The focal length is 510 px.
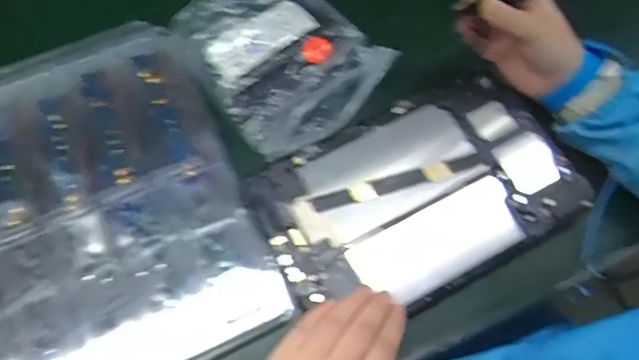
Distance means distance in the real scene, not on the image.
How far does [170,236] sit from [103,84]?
0.485 ft

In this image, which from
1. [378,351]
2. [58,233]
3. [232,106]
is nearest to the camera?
[378,351]

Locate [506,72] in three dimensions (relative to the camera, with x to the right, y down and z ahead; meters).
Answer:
(0.157, -0.090, 0.424)

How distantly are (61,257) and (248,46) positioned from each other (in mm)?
230

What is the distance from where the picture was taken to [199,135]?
1.369 feet

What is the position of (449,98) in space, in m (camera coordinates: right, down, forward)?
(0.111, -0.070, 0.433)

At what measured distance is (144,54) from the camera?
1.421 feet

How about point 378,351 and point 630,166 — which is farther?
point 630,166

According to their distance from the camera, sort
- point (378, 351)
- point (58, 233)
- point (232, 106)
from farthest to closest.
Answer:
point (232, 106) → point (58, 233) → point (378, 351)

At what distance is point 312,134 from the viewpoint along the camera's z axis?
43.5cm

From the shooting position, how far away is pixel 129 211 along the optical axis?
38.8 centimetres

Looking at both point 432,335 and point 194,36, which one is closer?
point 432,335

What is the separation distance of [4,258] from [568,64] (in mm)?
443

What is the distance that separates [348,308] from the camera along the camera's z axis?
0.338 meters

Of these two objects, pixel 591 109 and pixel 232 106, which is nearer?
pixel 591 109

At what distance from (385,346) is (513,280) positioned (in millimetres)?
121

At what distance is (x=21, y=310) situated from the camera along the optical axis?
0.359 metres

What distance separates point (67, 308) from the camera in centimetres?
36.5

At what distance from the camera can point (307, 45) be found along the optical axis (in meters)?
0.464

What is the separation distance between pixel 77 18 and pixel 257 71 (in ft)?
3.410

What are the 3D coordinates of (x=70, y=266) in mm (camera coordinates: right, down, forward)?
(-182, 63, 371)

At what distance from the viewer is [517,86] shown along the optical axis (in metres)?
0.420
